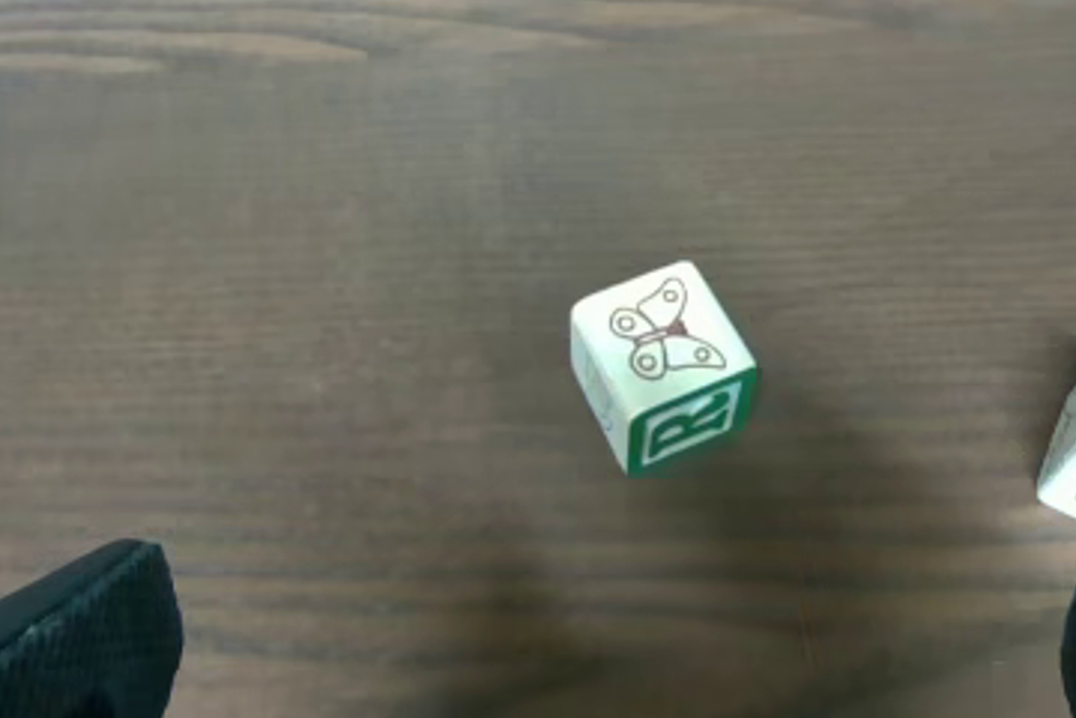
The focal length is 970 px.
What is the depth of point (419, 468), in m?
0.218
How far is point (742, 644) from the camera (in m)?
0.195
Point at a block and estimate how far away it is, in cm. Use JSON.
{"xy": [662, 360], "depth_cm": 19.9}
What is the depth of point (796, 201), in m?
0.264
